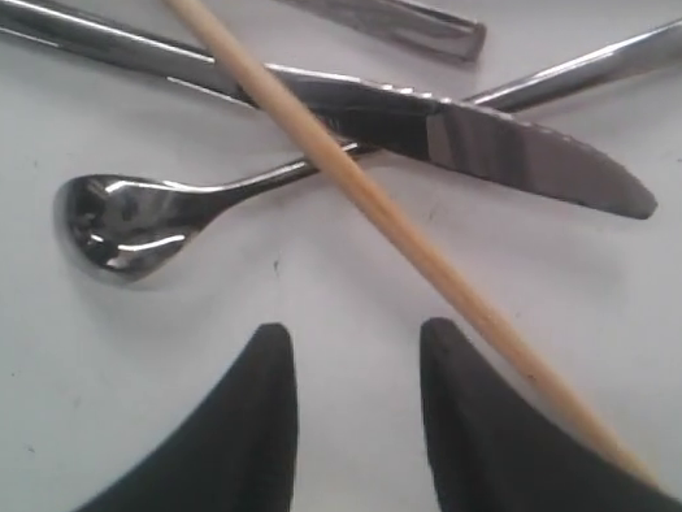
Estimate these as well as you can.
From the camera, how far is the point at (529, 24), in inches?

Approximately 6.1 in

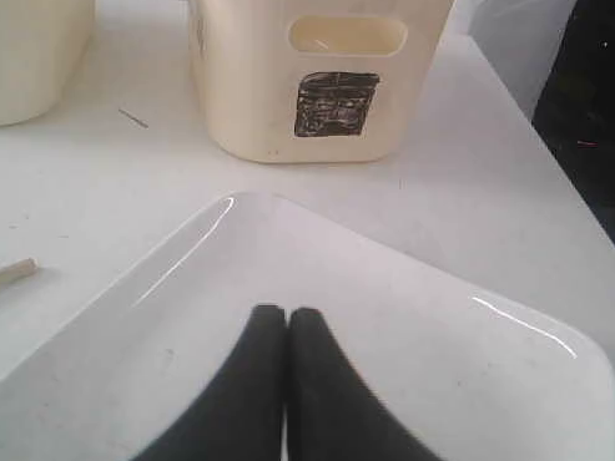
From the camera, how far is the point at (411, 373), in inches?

Approximately 12.7 in

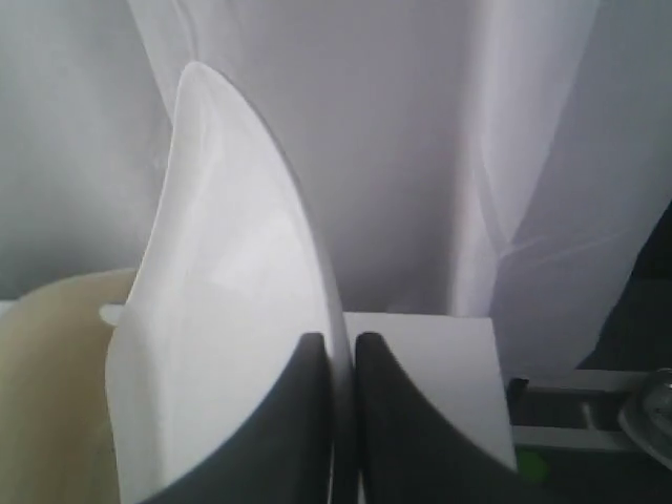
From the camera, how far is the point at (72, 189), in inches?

Approximately 18.5 in

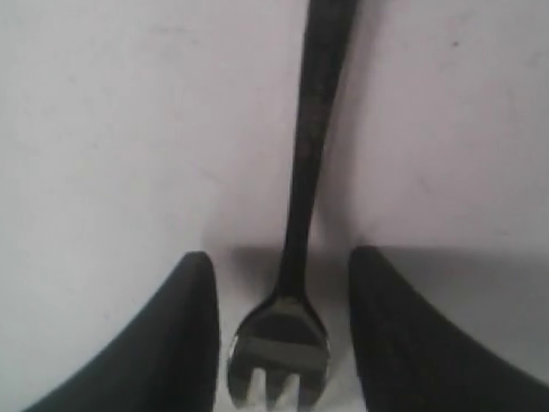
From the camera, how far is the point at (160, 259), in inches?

Approximately 5.0 in

